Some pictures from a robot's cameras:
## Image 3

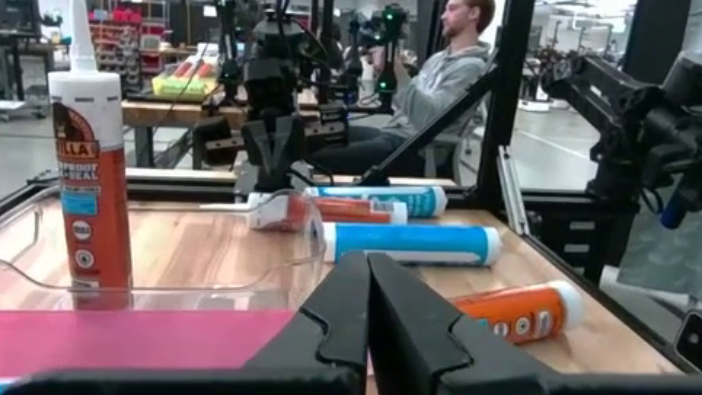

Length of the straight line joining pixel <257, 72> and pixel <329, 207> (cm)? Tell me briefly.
Going straight from pixel <257, 72> to pixel <329, 207> covers 20.5 centimeters.
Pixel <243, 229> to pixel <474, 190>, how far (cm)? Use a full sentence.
Measured in 3D, the distance from pixel <243, 229> to pixel <474, 190> is 40.8 centimeters.
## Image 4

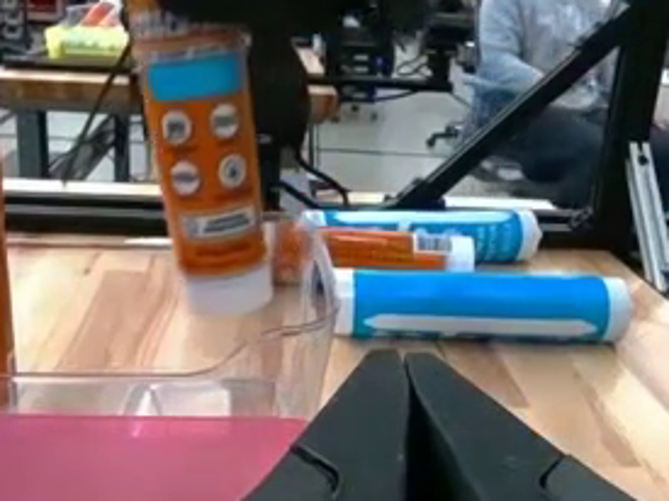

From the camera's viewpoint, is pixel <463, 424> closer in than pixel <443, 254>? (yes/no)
yes
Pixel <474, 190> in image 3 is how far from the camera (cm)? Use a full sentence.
The distance between the lens and pixel <474, 190> in image 3 is 83.7 centimeters.
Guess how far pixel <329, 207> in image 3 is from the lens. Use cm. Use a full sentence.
The camera is separated from pixel <329, 207> in image 3 by 65.4 centimeters.
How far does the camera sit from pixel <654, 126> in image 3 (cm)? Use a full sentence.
Relative to the camera, pixel <654, 126> in image 3 sits at a depth of 79.1 centimeters.
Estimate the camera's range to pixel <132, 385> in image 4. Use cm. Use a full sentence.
The photo places pixel <132, 385> in image 4 at a depth of 34.4 centimeters.
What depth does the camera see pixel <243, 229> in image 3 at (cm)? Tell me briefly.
The depth at pixel <243, 229> in image 3 is 67.3 centimeters.
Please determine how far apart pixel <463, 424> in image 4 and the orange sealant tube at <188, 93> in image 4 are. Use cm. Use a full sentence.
The orange sealant tube at <188, 93> in image 4 lies at a distance from pixel <463, 424> in image 4 of about 31.7 centimeters.
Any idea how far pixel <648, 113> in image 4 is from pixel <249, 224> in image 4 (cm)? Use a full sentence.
The 3D distance between pixel <648, 113> in image 4 and pixel <249, 224> in image 4 comes to 51.8 centimeters.
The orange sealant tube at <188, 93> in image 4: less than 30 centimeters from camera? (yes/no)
no
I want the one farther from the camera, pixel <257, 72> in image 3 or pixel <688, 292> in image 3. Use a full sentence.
Between pixel <257, 72> in image 3 and pixel <688, 292> in image 3, the object deeper in the scene is pixel <688, 292> in image 3.
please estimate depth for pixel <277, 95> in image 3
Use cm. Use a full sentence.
The camera sees pixel <277, 95> in image 3 at a depth of 58.1 centimeters.
